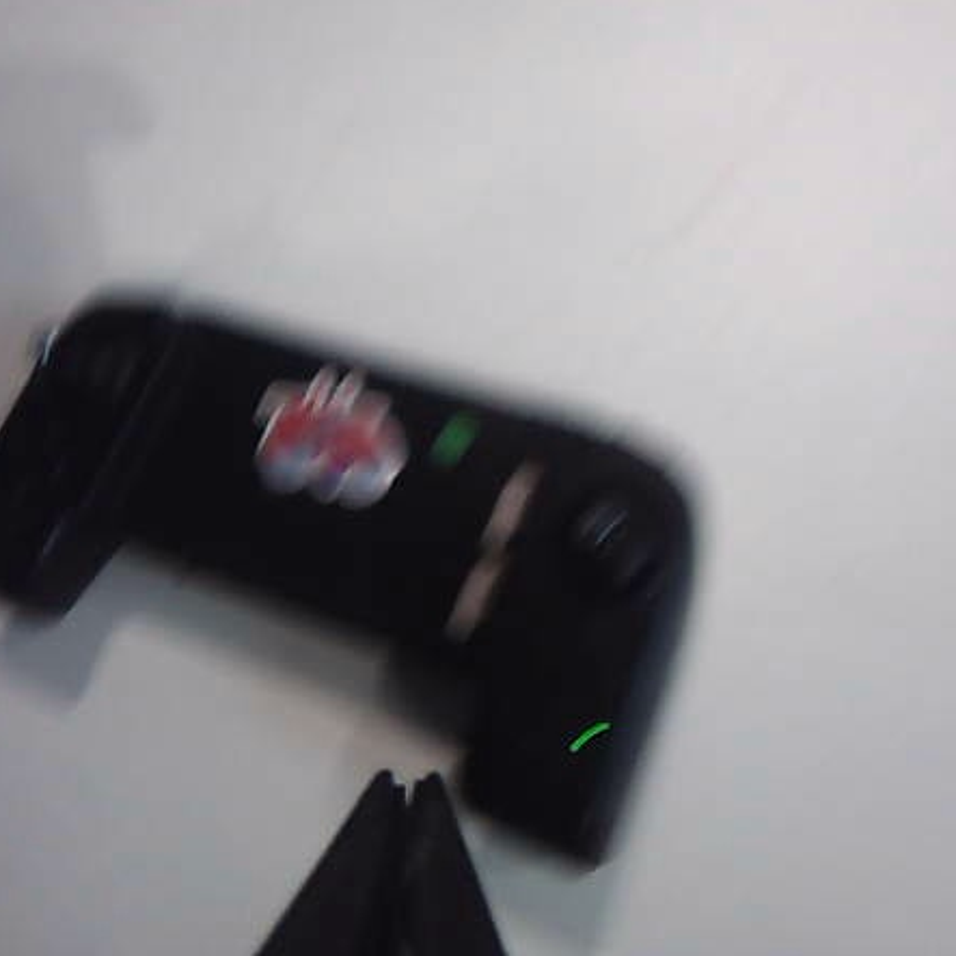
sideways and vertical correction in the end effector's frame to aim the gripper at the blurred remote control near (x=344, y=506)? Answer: 4.0 centimetres left, 8.2 centimetres down
